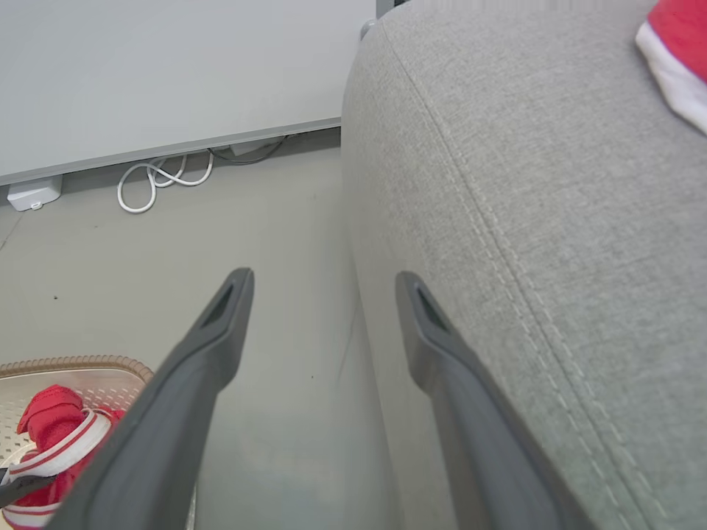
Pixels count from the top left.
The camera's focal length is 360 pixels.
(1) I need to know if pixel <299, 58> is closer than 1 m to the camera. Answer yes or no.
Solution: Yes.
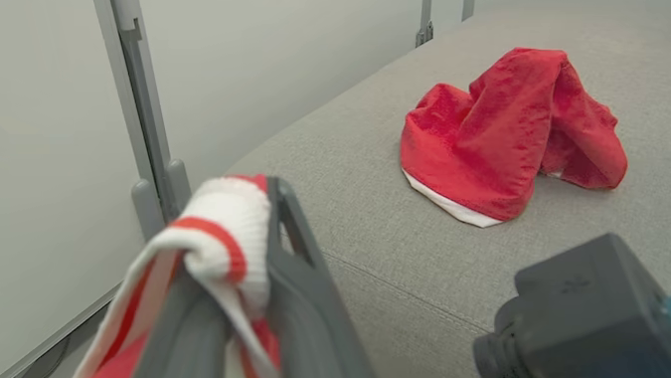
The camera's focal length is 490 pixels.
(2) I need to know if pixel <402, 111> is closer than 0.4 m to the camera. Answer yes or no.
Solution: No.
